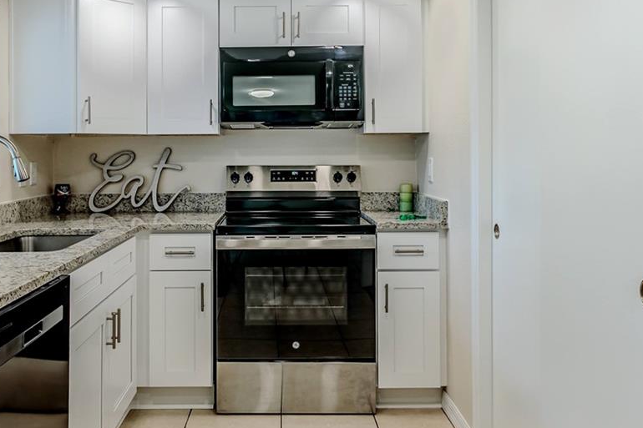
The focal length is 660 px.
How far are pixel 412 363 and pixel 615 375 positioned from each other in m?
1.84

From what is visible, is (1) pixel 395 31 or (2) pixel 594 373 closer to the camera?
(2) pixel 594 373

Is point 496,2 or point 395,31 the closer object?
point 496,2

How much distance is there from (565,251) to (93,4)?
110 inches

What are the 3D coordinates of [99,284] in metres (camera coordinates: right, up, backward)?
(-0.86, -0.28, -2.63)

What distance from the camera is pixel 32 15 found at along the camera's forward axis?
11.4ft

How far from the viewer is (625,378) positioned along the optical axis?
1512 mm

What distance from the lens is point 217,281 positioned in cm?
335

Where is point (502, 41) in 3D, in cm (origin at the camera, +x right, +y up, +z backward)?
(72, 68, -261)

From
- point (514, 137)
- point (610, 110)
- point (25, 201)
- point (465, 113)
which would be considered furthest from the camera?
point (25, 201)

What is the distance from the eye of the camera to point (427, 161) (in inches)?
146

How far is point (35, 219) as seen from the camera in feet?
12.0

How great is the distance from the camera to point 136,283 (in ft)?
11.0

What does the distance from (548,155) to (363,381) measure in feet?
5.90

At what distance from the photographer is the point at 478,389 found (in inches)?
106

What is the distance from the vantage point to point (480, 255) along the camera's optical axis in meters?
2.70

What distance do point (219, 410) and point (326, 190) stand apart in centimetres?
143

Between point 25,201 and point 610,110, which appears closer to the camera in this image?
point 610,110

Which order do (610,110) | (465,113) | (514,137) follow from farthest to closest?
1. (465,113)
2. (514,137)
3. (610,110)

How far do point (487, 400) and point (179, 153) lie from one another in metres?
2.35

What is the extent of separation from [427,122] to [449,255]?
0.82m

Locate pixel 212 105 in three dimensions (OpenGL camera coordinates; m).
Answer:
(-0.60, 0.60, -3.73)

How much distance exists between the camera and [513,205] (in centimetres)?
245
